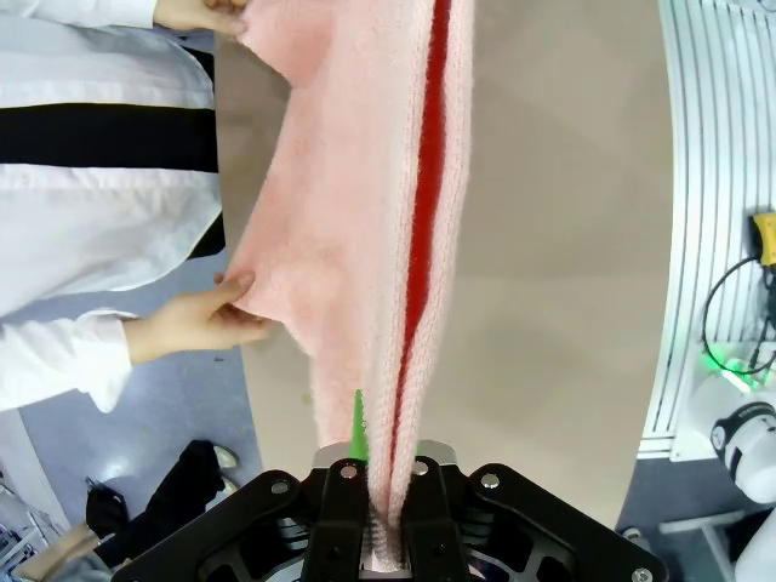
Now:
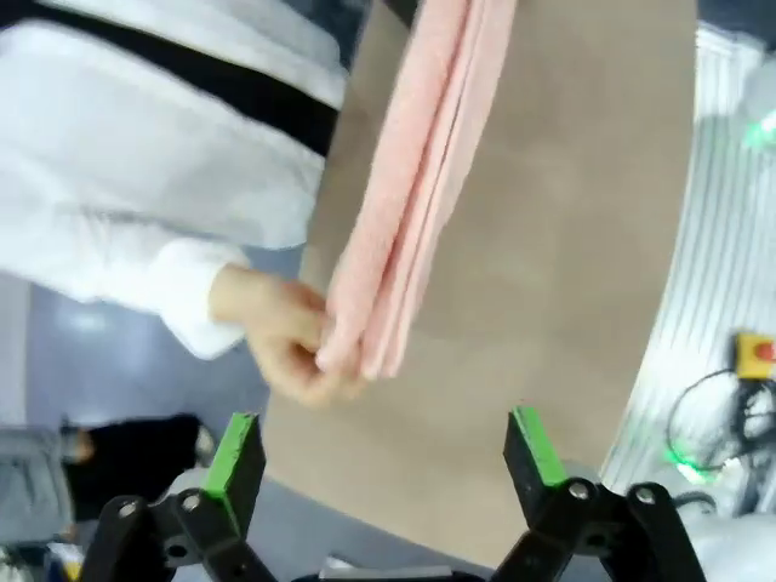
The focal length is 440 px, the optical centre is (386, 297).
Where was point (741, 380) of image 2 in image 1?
[765, 266]
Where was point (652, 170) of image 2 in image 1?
[625, 53]
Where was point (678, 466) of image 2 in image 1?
[723, 373]
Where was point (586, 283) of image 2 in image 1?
[581, 213]
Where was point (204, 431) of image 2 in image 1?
[219, 450]
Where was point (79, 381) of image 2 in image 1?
[86, 440]
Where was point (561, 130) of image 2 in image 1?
[498, 30]
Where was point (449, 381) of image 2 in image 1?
[451, 372]
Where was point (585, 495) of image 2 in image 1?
on the gripper
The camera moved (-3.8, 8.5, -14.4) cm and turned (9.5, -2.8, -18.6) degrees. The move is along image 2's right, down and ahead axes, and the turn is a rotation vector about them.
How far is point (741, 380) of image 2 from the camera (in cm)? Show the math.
In image 1: (765, 266)
Lens distortion: too large to triangulate
Estimated depth ≈ 65.0 cm
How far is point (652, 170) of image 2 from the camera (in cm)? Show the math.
In image 1: (625, 53)
Lens distortion: too large to triangulate
Estimated depth ≈ 58.0 cm
